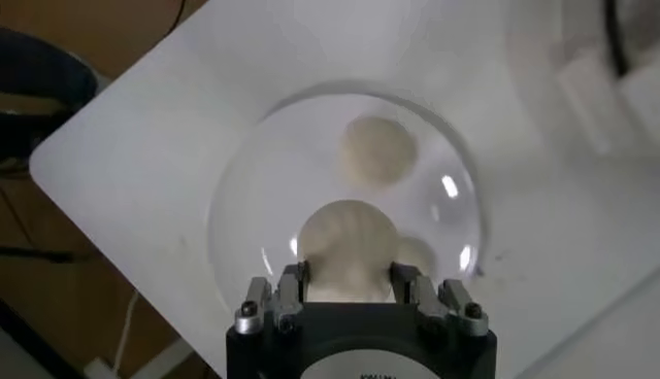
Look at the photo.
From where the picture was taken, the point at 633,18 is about 229 mm away.
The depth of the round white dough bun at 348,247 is 231 mm.
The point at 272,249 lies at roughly 409 mm from the camera.
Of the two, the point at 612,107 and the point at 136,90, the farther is the point at 136,90.
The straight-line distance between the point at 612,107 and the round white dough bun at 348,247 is 237 mm.
